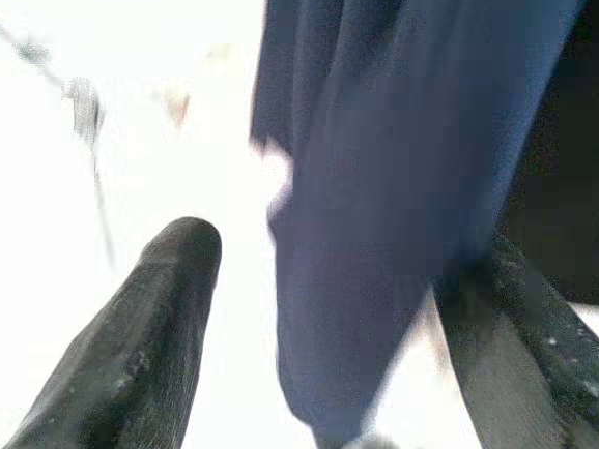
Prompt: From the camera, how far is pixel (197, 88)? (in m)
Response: 0.833

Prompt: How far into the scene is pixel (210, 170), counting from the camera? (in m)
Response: 0.776

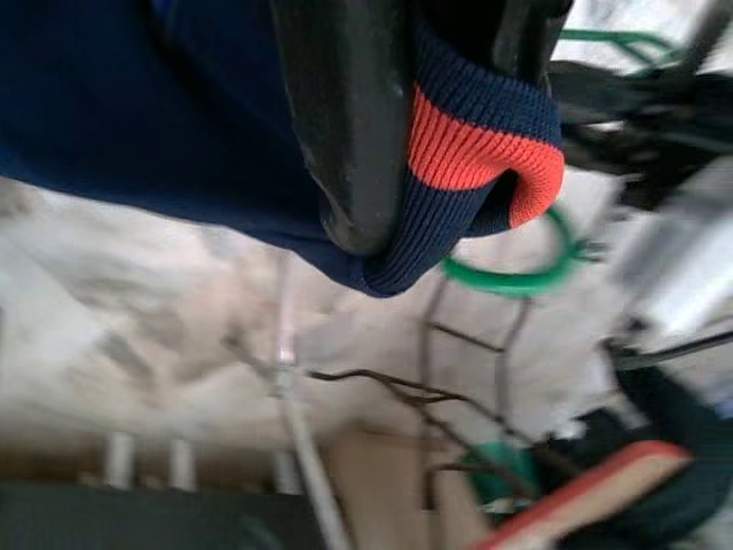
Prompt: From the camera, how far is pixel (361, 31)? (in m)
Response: 0.063

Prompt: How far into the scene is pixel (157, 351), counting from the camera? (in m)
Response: 1.137

